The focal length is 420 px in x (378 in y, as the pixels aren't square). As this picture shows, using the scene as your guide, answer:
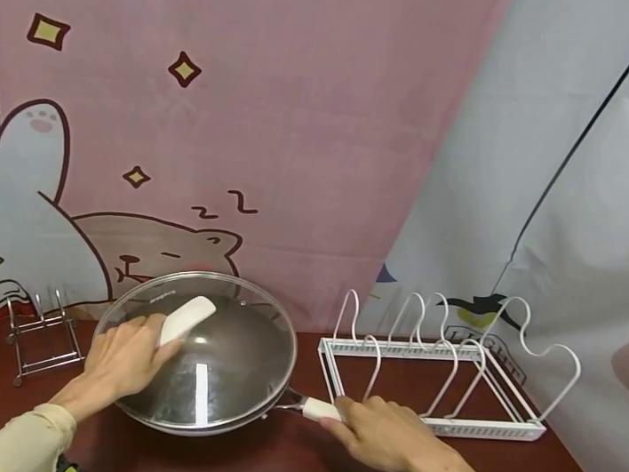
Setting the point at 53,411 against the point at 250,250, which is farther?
the point at 250,250

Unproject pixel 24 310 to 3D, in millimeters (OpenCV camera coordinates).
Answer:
(-583, 168, 737)

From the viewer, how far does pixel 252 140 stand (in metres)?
0.585

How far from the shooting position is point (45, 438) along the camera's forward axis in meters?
0.348

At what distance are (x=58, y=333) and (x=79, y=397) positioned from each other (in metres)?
0.346

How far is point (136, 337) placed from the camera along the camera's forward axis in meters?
0.482

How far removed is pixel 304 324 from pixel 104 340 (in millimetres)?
440

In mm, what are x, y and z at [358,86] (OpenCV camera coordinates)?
(51, -207, 558)

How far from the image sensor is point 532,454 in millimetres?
733

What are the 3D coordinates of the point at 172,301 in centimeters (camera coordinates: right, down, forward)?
(-25.5, 13.2, 72.3)

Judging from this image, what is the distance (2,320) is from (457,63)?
0.867 meters

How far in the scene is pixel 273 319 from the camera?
77.7 cm

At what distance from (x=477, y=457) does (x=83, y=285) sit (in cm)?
73.1

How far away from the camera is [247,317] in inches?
29.62

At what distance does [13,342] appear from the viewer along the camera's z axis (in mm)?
650

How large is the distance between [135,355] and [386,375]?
564mm

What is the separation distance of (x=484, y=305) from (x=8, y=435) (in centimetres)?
80.0

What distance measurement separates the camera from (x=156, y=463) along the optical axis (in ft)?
1.832

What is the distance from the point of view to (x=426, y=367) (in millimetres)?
879
